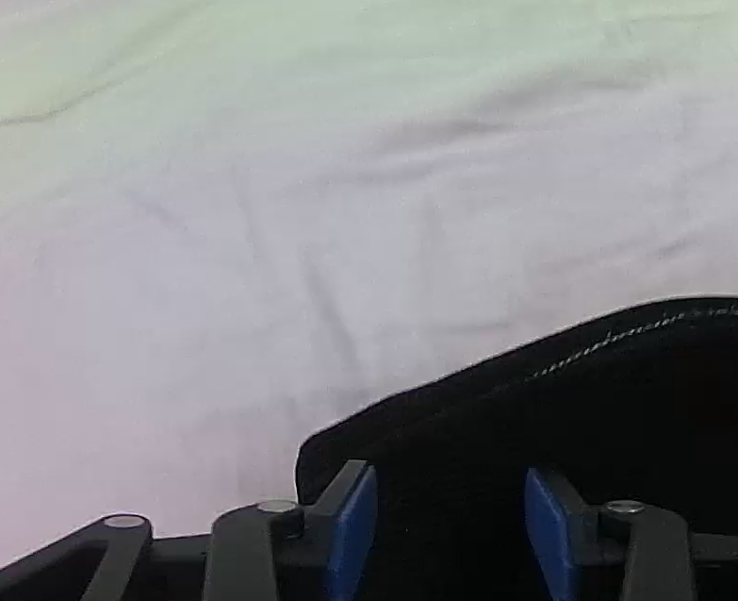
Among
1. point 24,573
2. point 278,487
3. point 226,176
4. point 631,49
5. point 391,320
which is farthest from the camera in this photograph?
point 631,49

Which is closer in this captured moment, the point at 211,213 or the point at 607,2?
the point at 211,213

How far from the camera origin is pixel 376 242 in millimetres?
327

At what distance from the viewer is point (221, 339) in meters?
0.300

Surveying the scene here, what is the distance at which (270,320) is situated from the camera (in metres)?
0.304

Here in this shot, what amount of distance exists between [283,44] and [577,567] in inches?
15.13

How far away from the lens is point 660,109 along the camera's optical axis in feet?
1.279

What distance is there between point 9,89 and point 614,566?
17.95 inches

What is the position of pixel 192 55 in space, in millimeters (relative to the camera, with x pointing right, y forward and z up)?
(-114, 414, 153)

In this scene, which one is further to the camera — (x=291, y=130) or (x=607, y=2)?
(x=607, y=2)

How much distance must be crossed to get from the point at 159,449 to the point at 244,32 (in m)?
0.276

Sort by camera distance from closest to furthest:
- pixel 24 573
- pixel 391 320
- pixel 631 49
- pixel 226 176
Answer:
pixel 24 573 < pixel 391 320 < pixel 226 176 < pixel 631 49

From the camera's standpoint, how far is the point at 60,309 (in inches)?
12.32

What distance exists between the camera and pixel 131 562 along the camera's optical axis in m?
0.085

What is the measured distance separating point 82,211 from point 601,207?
0.270m

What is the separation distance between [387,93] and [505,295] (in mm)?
149

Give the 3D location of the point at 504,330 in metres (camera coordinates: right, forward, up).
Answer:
(0.058, 0.297, -0.013)

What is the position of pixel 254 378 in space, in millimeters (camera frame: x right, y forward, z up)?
(-48, 286, -32)

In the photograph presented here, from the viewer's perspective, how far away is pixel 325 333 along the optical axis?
11.78 inches

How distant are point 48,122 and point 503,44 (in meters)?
0.289

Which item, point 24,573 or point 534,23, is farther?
point 534,23

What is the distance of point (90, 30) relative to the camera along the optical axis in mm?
433

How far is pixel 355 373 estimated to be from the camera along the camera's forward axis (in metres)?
0.287
